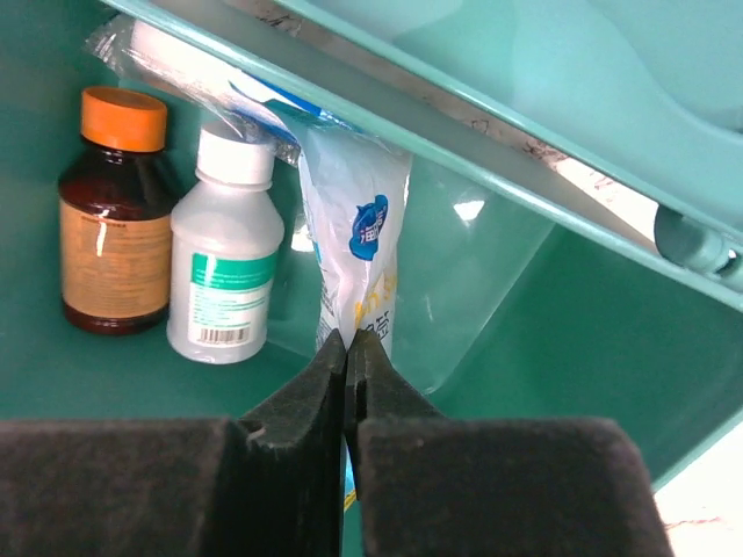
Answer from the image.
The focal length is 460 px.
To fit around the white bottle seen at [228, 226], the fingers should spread 4.0 cm.
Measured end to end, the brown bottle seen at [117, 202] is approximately 10.3 cm.
